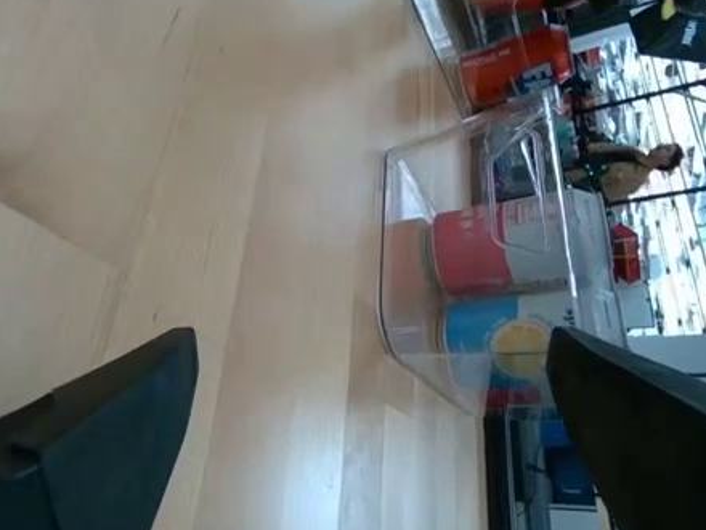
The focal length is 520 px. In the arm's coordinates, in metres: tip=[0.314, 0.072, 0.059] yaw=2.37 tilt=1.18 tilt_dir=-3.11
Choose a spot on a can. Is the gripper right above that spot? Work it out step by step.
Can: at (498, 330)
Where the gripper would land: (140, 385)
Gap right in the image ≈ 0.266 m
Gap up in the image ≈ 0.071 m
Image right, in the arm's axes = (cos(yaw), sin(yaw)) = (cos(2.37), sin(2.37)) = (-0.717, 0.697)
Image up, in the arm's axes = (-sin(yaw), cos(yaw)) = (-0.697, -0.717)
Move = gap right · image right + gap up · image up = 0.266 · (-0.717, 0.697) + 0.071 · (-0.697, -0.717) = (-0.240, 0.134) m
New position = tip + move = (0.314, 0.072) + (-0.240, 0.134) = (0.074, 0.206) m
Distance to move = √((-0.240)² + 0.134²) = 0.275 m
Lined up (within 0.02 m)? 0.275 ≥ 0.02, so no
